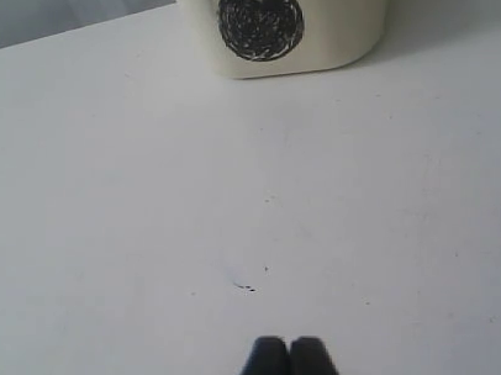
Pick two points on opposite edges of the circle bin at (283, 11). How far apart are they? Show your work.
True size ≈ 15.5 cm
Opposite edges: (185, 14), (385, 14)
Size in the image = 385 − 185 = 200 px
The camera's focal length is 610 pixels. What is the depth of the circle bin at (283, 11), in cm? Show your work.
Distance = focal length × true size ÷ size in the image = 610 × 15.5 ÷ 200 = 47.3 cm
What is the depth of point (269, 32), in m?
0.464
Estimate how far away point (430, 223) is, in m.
0.330
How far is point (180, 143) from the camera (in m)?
0.459
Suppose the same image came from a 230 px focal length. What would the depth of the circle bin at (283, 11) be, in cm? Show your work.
Distance = focal length × true size ÷ size in the image = 230 × 15.5 ÷ 200 = 17.8 cm
